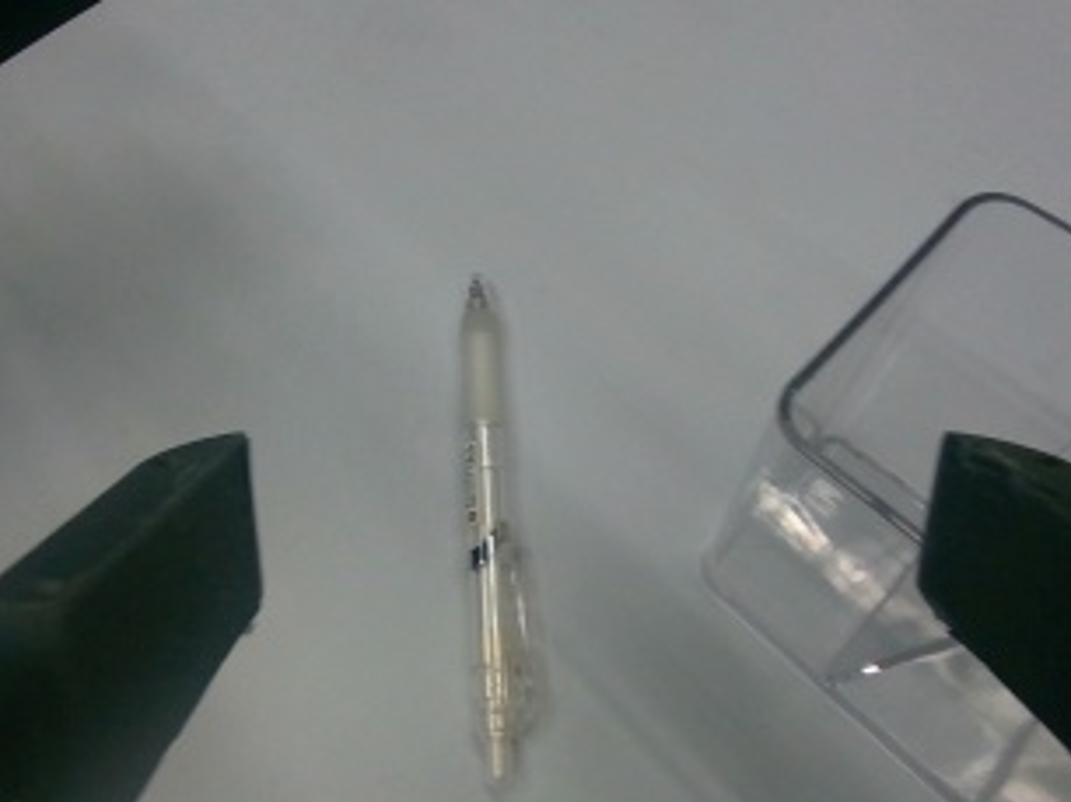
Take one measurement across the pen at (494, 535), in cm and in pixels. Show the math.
True span ≈ 14.6 cm
Endpoints: (481, 281), (508, 778)
Span in pixels = sqrt((508 - 481)^2 + (778 - 281)^2) = 498 px
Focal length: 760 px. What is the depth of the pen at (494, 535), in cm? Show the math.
Depth = focal length * true span / span in pixels = 760 * 14.6 / 498 = 22.3 cm
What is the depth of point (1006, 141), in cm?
24.8
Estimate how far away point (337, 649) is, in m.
0.206
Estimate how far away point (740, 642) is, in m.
0.195
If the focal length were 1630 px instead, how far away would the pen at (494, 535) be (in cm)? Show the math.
Depth = focal length * true span / span in pixels = 1630 * 14.6 / 498 = 47.8 cm
